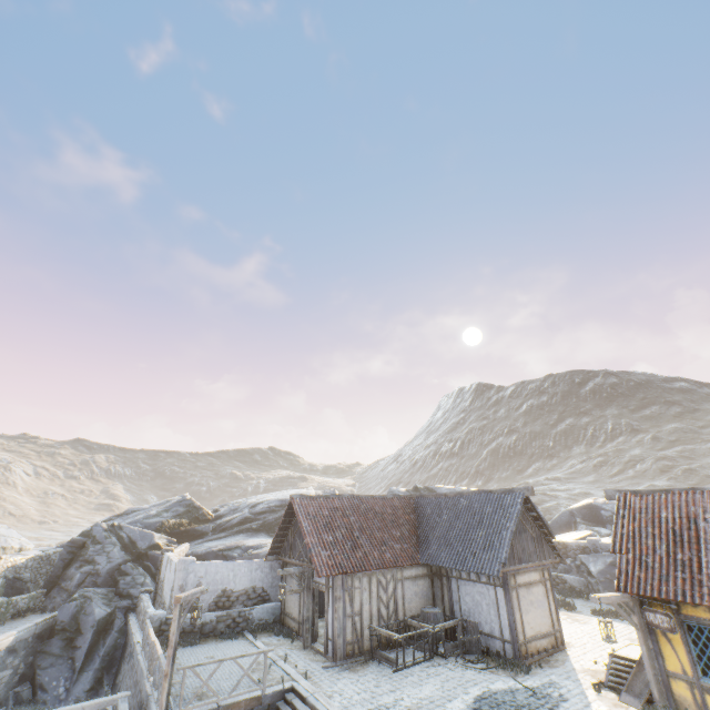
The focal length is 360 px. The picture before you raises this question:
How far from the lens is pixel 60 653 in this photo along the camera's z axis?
1862cm

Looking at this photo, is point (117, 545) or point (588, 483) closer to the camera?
point (117, 545)

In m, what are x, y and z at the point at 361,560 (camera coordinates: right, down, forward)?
(0.27, 8.96, 15.45)

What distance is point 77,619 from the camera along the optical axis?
1977cm

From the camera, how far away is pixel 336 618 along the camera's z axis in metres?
14.0

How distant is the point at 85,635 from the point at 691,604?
1055 inches

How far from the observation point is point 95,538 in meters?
24.2

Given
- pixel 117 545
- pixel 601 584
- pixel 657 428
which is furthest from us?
pixel 657 428

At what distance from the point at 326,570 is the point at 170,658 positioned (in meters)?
5.76

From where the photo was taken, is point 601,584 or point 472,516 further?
point 601,584

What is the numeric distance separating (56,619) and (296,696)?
17696 mm

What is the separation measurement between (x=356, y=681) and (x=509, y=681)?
5117mm

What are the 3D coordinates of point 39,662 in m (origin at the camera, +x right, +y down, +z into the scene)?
(-16.18, 15.79, 18.20)

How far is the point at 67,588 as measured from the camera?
21.9 meters

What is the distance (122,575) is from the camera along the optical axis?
73.5ft

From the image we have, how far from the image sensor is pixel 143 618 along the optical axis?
17688 mm

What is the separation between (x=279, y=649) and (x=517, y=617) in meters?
9.78

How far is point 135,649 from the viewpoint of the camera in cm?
1542

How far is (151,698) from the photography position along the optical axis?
36.9 feet

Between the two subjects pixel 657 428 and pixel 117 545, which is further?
pixel 657 428

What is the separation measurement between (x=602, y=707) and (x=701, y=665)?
2.95 m

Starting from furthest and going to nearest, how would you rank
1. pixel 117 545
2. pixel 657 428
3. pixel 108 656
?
pixel 657 428 → pixel 117 545 → pixel 108 656

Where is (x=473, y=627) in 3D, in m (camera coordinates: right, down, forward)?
(4.76, 10.98, 14.31)
